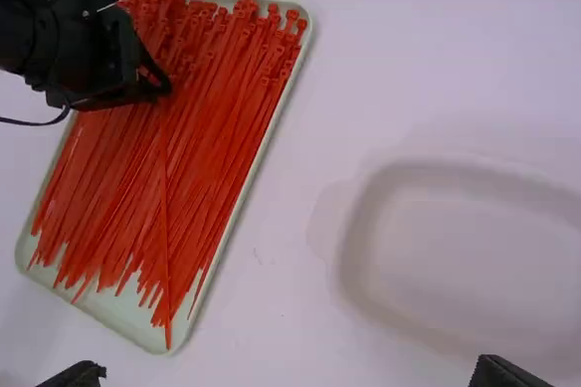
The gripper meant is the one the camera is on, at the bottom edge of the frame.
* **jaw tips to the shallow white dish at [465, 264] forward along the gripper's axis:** 194 millimetres
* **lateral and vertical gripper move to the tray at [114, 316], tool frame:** 181 millimetres to the left, then 180 millimetres down
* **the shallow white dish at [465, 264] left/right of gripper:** right
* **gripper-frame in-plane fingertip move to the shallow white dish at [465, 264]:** 138 millimetres to the right, then 78 millimetres down
